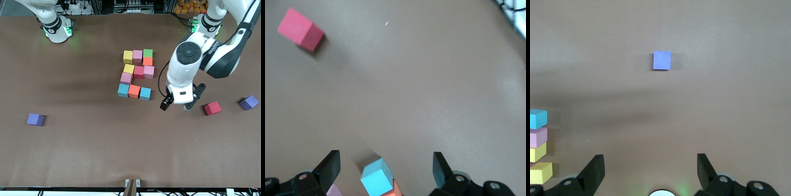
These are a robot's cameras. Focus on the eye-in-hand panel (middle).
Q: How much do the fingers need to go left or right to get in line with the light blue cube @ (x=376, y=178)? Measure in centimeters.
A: It comes to 3.8 cm left.
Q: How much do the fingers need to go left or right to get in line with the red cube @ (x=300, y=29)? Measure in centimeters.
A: It comes to 20.7 cm left.
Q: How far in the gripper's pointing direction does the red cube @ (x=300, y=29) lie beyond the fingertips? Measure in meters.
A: 0.207 m in the pointing direction.
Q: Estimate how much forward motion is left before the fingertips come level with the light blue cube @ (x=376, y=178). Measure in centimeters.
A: About 19.6 cm along the axis.
